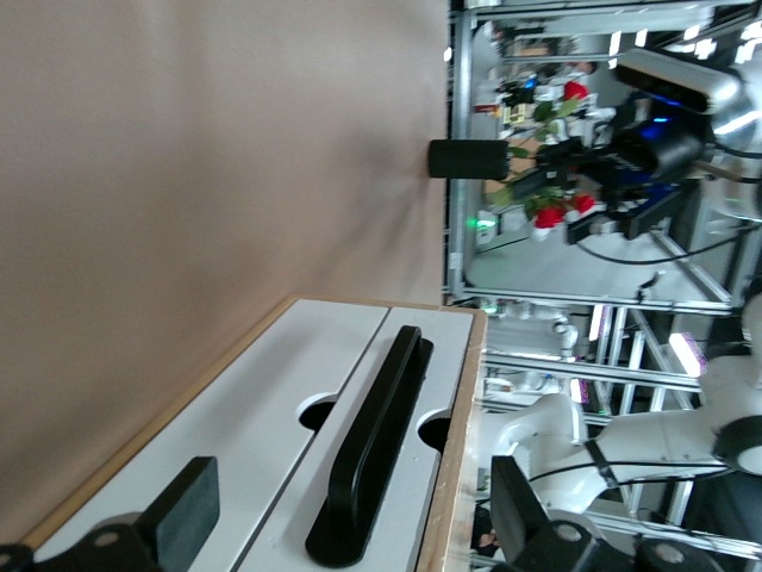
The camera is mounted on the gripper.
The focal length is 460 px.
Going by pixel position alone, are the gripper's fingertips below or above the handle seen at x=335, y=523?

above

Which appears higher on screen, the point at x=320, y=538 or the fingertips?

the fingertips

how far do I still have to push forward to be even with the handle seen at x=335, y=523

about 6.3 centimetres

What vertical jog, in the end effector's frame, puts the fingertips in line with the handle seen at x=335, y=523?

down by 6.1 centimetres

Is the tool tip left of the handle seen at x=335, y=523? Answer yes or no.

no

